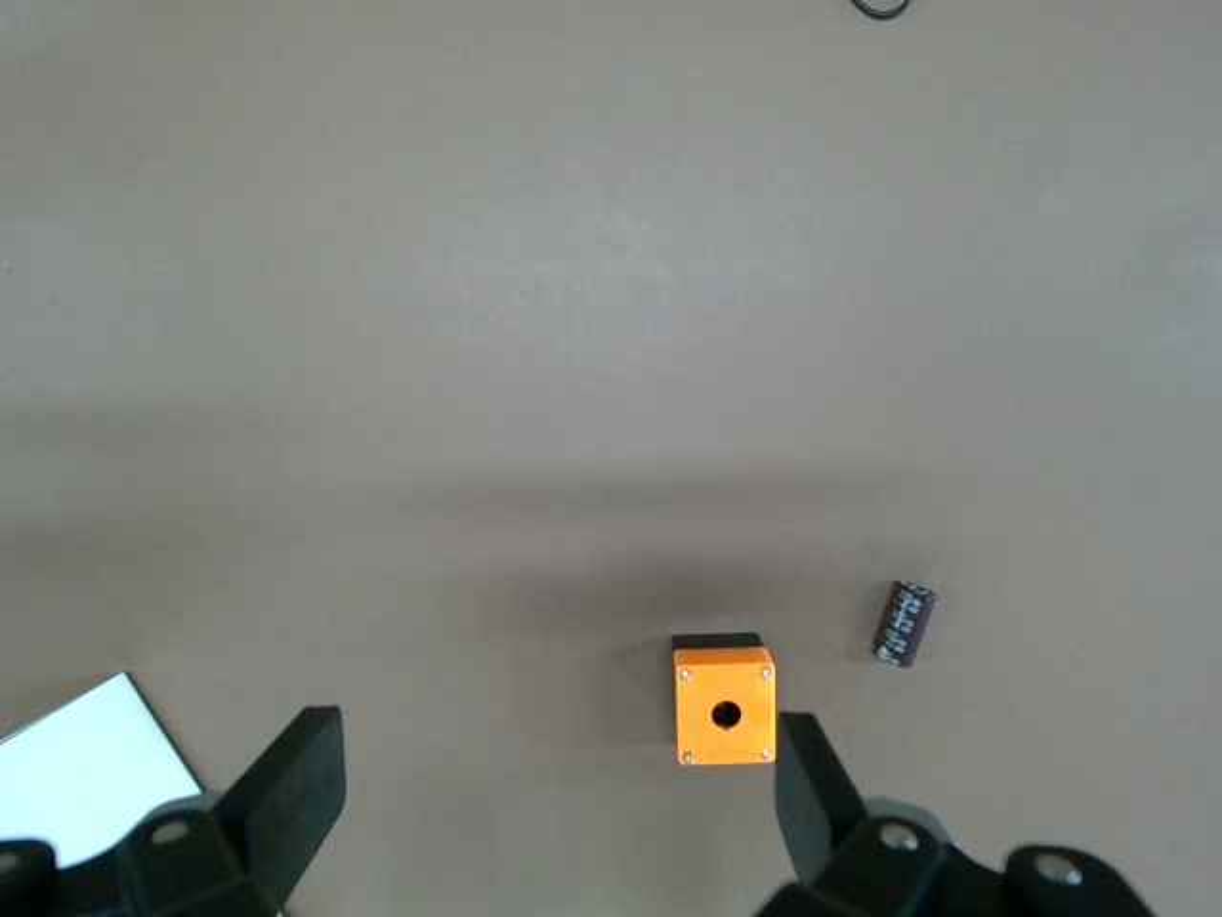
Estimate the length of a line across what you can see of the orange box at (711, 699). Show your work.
Real span: about 7.1 cm
Edge pixels: (676, 700), (773, 698)
Apparent span = sqrt((773 - 676)^2 + (700 - 698)^2) = 97 px
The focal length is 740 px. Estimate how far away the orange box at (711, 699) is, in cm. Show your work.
Depth = focal length * real span / apparent span = 740 * 7.1 / 97 = 54.2 cm
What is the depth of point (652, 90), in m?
0.54
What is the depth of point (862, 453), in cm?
57.5
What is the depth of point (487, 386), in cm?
57.1
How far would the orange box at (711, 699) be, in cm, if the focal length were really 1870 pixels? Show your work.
Depth = focal length * real span / apparent span = 1870 * 7.1 / 97 = 136.9 cm
